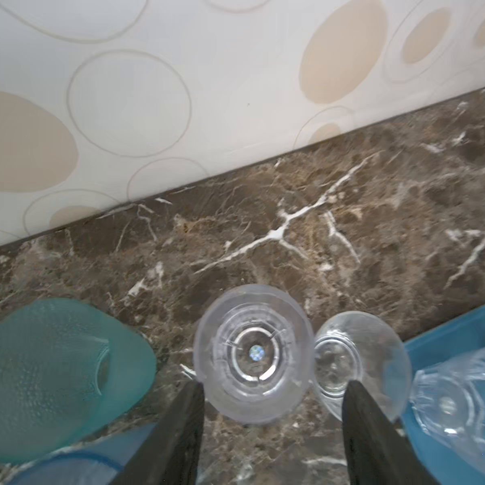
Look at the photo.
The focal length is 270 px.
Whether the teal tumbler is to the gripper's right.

nope

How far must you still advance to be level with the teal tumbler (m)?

0.039

